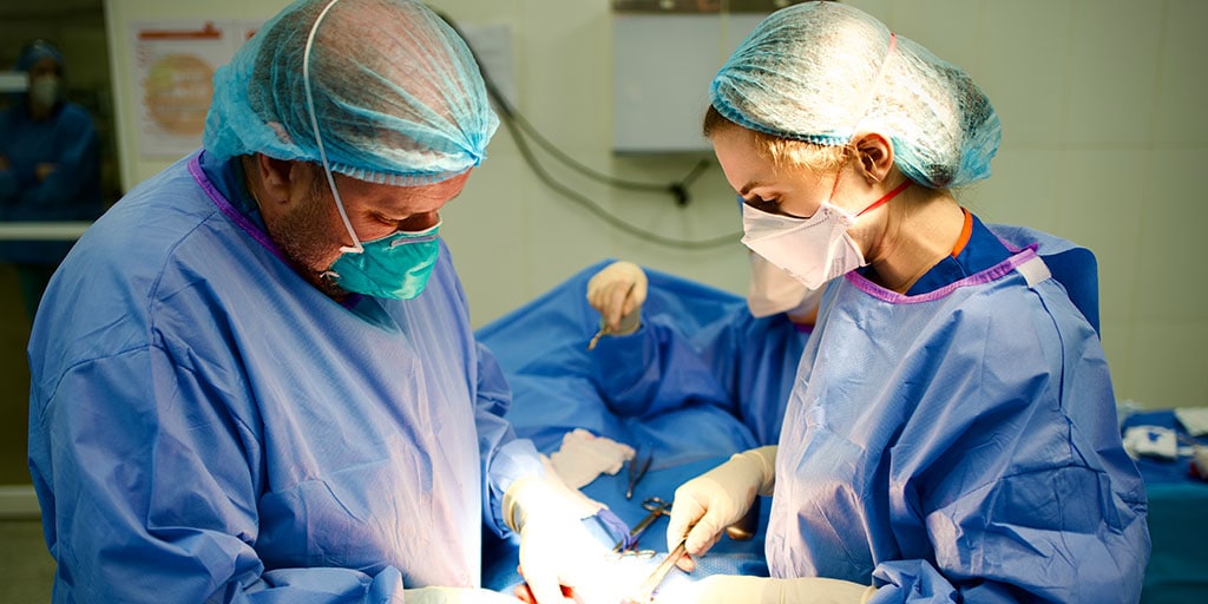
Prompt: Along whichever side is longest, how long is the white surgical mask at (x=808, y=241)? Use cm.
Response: 19.6

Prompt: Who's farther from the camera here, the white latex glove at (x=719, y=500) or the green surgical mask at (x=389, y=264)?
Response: white latex glove

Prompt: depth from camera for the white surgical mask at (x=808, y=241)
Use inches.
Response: 45.3

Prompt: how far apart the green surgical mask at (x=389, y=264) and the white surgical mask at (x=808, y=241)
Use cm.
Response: 45.7

